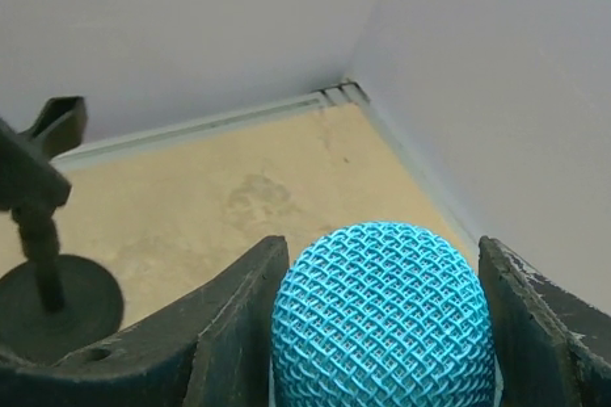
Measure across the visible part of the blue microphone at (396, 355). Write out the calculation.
Physical size ~ 4.2 cm
Edges: (272, 355), (494, 355)
Size in the image = 494 - 272 = 222 px
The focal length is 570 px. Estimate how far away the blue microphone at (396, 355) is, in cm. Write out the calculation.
Distance = focal length * physical size / size in the image = 570 * 4.2 / 222 = 10.8 cm
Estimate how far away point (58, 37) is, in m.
0.55
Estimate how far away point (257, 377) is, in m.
0.10
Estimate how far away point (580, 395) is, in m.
0.07
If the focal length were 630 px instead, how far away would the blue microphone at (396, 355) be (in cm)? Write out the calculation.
Distance = focal length * physical size / size in the image = 630 * 4.2 / 222 = 11.9 cm
